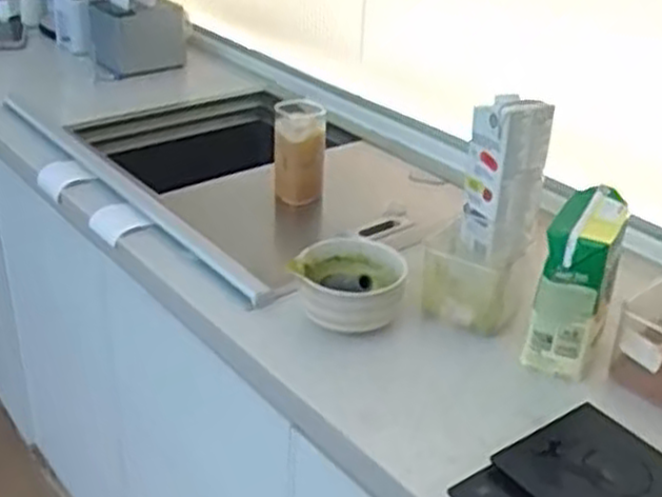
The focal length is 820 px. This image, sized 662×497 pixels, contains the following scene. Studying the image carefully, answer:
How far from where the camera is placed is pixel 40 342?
1705 millimetres

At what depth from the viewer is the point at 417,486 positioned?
2.328ft

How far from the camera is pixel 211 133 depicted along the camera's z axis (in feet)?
4.953

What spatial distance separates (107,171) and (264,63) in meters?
0.482

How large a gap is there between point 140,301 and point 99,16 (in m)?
0.585

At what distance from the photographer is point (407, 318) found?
3.056 ft

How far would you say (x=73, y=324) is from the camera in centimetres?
162.7

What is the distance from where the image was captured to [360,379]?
87.4 cm

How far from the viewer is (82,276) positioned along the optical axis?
1557 mm

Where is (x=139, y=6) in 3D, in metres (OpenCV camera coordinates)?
(-0.363, -0.459, 1.569)

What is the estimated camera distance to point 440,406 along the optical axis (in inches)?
32.25

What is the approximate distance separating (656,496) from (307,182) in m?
0.636

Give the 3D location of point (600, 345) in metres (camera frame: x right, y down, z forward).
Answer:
(0.286, 0.103, 0.868)

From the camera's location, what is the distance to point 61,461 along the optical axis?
175.7 cm

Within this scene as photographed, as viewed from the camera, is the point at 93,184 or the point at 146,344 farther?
the point at 146,344

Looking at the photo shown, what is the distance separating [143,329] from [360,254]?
67.4cm

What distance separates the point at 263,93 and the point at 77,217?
488 mm

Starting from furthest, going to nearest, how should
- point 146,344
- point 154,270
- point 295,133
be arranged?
point 146,344 → point 295,133 → point 154,270

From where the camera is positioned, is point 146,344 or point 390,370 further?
point 146,344

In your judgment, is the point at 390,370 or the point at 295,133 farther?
the point at 295,133

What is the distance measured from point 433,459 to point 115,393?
102.0 centimetres

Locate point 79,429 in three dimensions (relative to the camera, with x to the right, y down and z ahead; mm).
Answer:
(-520, 373, 1712)

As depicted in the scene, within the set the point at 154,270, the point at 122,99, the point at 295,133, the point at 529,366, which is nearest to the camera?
the point at 529,366
